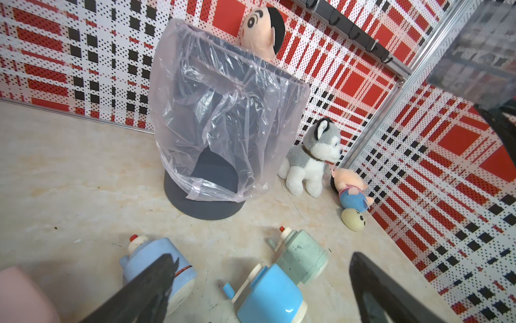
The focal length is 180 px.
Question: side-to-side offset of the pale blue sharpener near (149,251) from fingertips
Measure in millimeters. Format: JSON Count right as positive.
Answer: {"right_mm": -125}

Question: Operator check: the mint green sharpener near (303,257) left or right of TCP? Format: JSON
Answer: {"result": "right"}

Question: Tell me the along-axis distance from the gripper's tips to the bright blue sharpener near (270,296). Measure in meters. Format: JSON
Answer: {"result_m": 0.068}

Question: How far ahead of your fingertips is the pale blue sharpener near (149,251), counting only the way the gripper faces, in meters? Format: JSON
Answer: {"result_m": 0.077}

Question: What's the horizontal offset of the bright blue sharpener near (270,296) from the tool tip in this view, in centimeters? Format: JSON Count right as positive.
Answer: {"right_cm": 1.2}

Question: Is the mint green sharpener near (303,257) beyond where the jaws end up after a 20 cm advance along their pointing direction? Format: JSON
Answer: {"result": false}

